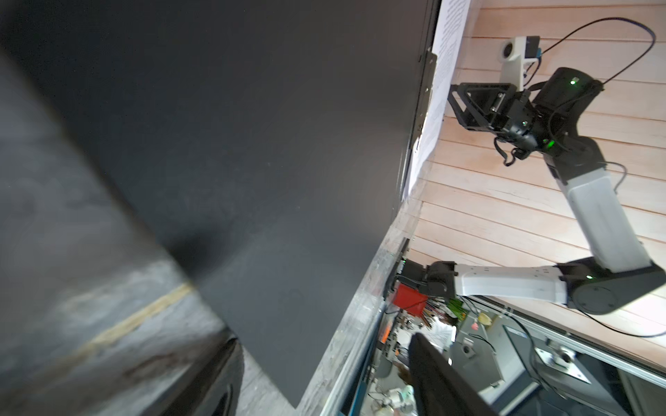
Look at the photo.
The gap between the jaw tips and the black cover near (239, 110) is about 0.086 meters.
